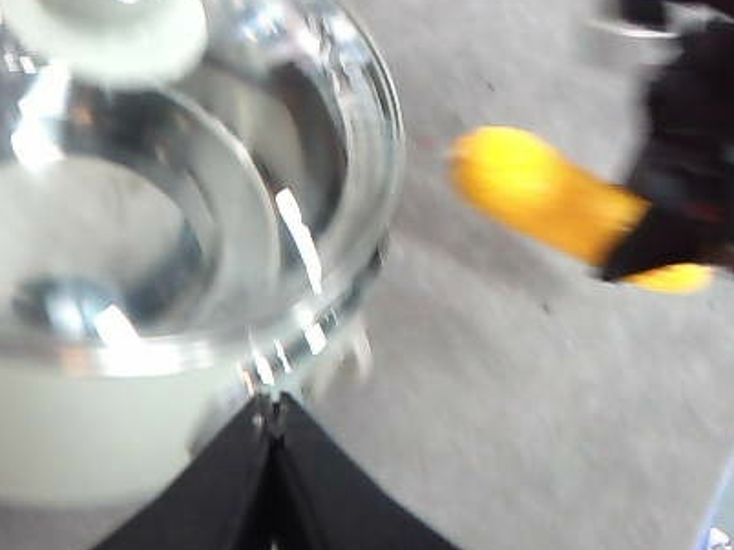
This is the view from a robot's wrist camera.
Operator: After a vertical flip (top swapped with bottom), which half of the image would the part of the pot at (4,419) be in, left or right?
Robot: left
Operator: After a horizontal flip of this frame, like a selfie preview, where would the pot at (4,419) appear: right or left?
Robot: right
